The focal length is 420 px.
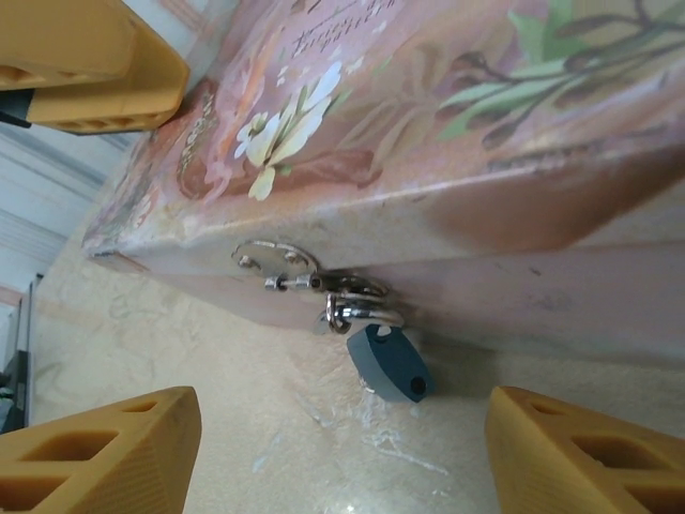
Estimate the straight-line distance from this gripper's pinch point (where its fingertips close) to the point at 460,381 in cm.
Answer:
5.0

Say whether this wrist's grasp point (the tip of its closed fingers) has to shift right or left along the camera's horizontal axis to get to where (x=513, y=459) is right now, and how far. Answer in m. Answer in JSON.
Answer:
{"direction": "right", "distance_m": 0.033}

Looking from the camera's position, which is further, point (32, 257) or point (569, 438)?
point (32, 257)

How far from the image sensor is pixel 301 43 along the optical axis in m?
0.104

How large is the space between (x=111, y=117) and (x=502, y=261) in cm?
14.3

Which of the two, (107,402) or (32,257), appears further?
(32,257)

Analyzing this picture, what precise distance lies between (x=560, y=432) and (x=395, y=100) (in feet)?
0.202

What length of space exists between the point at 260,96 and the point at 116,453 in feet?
0.272

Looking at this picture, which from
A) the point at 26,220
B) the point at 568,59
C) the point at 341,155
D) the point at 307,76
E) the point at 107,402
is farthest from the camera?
the point at 26,220

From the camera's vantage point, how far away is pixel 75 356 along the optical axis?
14.71 inches

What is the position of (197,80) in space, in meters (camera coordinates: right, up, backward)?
(-0.053, 0.064, -0.156)

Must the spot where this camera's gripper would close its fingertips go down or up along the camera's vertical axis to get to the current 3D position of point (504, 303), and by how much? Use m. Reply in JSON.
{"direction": "up", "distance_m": 0.024}

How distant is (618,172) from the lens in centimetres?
3.9

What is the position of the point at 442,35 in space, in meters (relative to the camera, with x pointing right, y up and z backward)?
(0.016, 0.034, -0.065)

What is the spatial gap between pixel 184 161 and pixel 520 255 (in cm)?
9.9

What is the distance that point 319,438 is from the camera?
0.507ft

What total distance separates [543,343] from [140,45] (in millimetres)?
154

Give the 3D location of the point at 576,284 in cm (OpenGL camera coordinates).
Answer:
(3.7, -0.5, -6.5)

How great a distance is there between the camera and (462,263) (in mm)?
70

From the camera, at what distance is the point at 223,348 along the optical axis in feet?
0.729

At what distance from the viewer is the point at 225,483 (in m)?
0.177

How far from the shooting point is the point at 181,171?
0.399ft

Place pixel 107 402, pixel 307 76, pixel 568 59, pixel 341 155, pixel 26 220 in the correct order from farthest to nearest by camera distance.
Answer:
pixel 26 220 > pixel 107 402 > pixel 307 76 > pixel 341 155 > pixel 568 59

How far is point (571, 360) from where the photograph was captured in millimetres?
109

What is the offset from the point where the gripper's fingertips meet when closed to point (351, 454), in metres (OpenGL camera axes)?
(0.003, -0.034, -0.049)

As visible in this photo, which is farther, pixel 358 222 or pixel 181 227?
pixel 181 227
